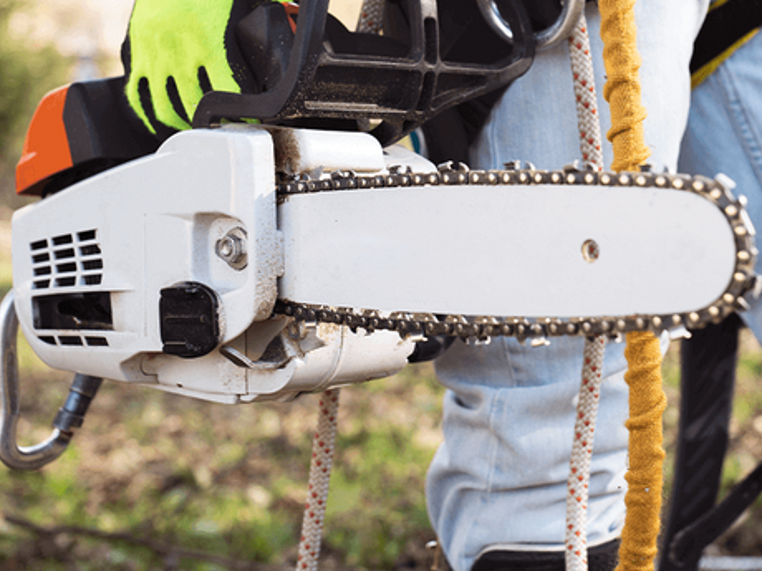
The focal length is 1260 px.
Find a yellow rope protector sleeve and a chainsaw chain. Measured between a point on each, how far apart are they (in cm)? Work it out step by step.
Yellow rope protector sleeve: at (625, 159), depth ≈ 73.1 cm
Chainsaw chain: at (529, 325), depth ≈ 72.5 cm
Difference in the image plane ≈ 11.0 cm
Depth difference = 73.1 - 72.5 = 0.6 cm
Straight-line distance = √(difference in the image plane² + depth difference²) = √(11.0² + 0.6²) = 11.0 cm
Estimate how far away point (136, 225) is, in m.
0.88
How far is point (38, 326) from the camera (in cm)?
100.5
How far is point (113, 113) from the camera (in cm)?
97.3
